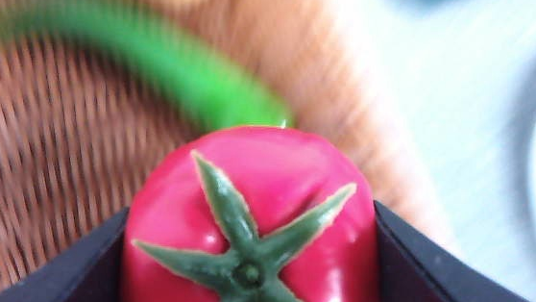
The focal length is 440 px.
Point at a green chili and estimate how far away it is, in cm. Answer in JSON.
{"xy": [210, 88], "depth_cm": 19.1}
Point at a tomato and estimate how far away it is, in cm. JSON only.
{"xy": [289, 174], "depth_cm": 11.2}
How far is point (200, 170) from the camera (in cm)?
11.1
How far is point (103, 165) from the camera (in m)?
0.21
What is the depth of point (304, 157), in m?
0.12
